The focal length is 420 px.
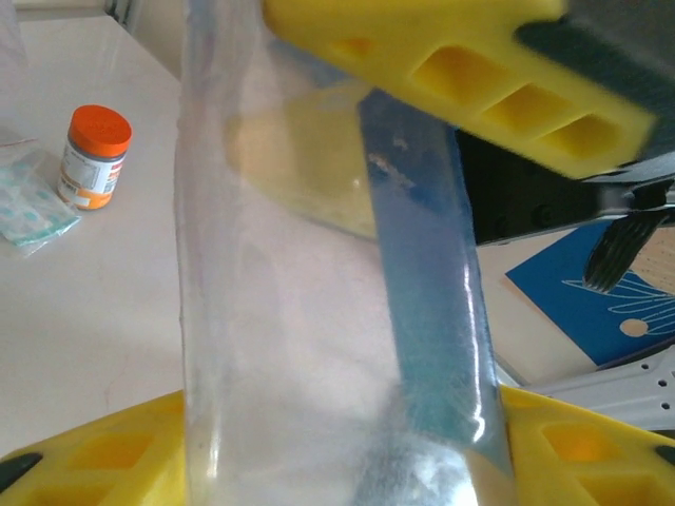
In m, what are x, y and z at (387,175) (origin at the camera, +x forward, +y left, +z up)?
(0.073, -0.009, 0.014)

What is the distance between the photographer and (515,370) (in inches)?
30.08

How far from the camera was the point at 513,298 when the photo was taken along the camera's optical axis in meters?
0.69

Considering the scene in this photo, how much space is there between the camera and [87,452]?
0.228ft

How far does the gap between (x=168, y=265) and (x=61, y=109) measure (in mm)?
245

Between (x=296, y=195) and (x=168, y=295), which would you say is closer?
(x=296, y=195)

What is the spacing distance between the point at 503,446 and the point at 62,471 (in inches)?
2.67

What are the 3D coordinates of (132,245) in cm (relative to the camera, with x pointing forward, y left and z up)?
(46.5, 23.2, 0.8)

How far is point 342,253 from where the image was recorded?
0.07 m

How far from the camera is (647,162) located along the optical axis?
6.5 centimetres

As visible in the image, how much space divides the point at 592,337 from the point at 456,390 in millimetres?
721

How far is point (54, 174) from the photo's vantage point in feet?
1.48

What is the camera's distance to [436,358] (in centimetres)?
6.9

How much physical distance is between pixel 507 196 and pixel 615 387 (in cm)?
61.1

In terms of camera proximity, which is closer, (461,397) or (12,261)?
(461,397)

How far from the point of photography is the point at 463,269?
73 mm

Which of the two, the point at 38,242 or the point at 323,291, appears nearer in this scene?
the point at 323,291
